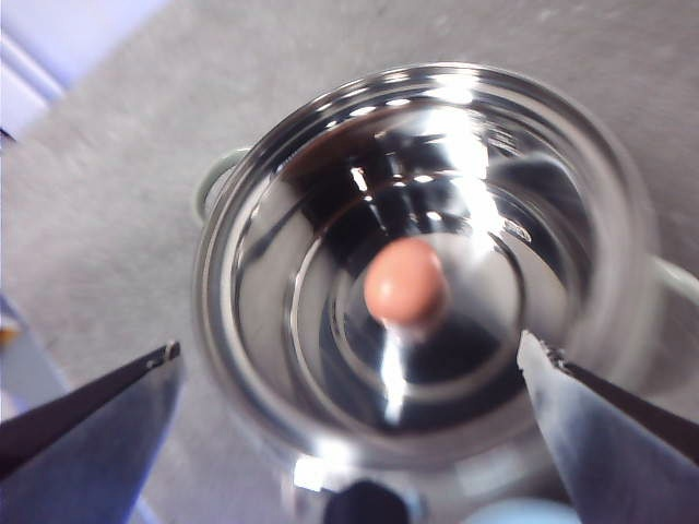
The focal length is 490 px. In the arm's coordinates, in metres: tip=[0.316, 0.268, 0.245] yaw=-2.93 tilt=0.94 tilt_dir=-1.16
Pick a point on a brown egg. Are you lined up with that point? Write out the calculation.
Brown egg: pixel (404, 284)
Where the gripper would land if lowered vertically: (417, 437)
Gap right in the image ≈ -0.006 m
Gap up in the image ≈ 0.094 m
Image right, in the arm's axes = (cos(yaw), sin(yaw)) = (cos(-2.93), sin(-2.93)) = (-0.978, -0.210)
Image up, in the arm's axes = (-sin(yaw), cos(yaw)) = (0.210, -0.978)
Move = gap right × image right + gap up × image up = -0.006 × (-0.978, -0.210) + 0.094 × (0.210, -0.978) = (0.026, -0.091) m
Goal = tip + move = (0.316, 0.268) + (0.026, -0.091) = (0.342, 0.177) m
Length of the move = √(0.026² + (-0.091)²) = 0.095 m
Lined up (within 0.02 m)? 0.095 ≥ 0.02, so no
